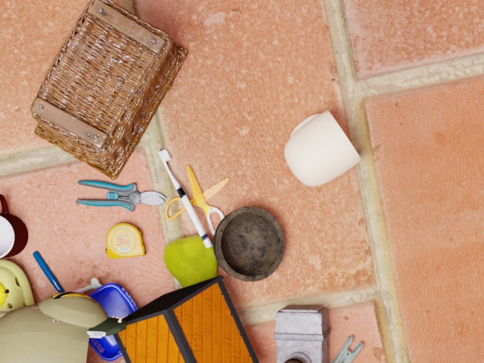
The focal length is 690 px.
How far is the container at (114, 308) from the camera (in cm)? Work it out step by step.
Edges: (108, 282), (114, 360)
Real size ≈ 13.0 cm
Size in pixels = √((114 − 108)² + (360 − 282)²) = 78 px
Distance = focal length × real size / size in pixels = 690 × 13.0 / 78 = 115.0 cm
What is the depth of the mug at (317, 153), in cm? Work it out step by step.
Edges: (299, 123), (335, 178)
Real size ≈ 10.6 cm
Size in pixels = √((335 − 299)² + (178 − 123)²) = 66 px
Distance = focal length × real size / size in pixels = 690 × 10.6 / 66 = 110.8 cm
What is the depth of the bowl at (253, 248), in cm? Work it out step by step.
Edges: (249, 206), (249, 281)
Real size ≈ 12.4 cm
Size in pixels = 281 − 206 = 75 px
Distance = focal length × real size / size in pixels = 690 × 12.4 / 75 = 114.1 cm
